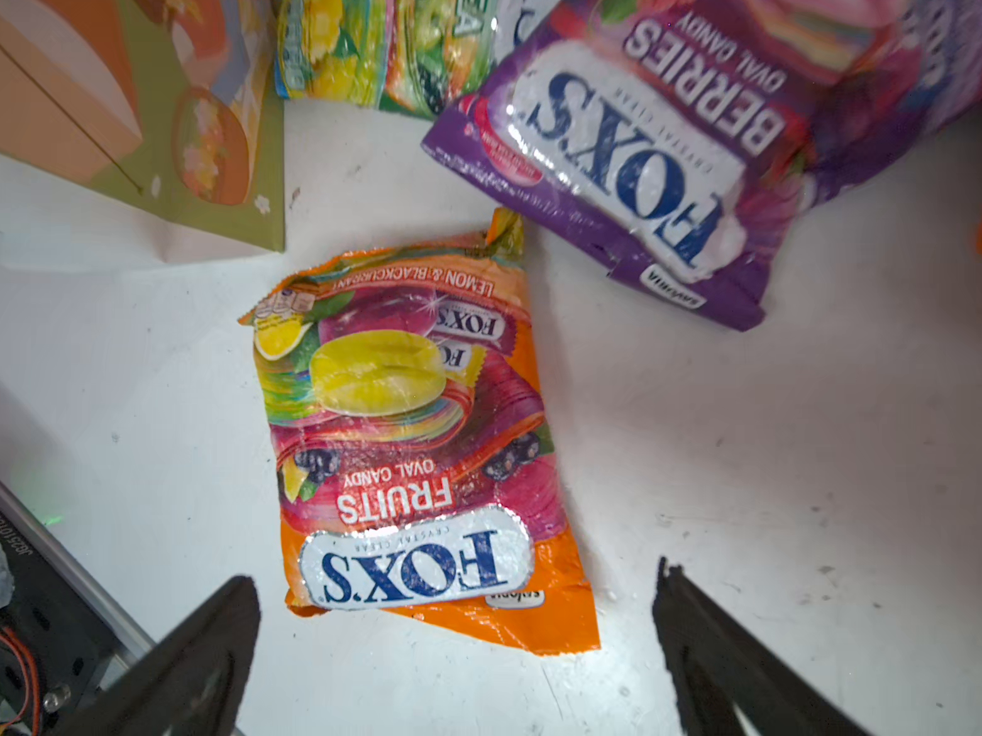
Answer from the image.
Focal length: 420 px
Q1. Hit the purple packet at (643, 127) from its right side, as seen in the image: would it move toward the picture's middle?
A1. Yes

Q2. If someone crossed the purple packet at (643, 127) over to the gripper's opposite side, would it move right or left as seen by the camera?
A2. Left

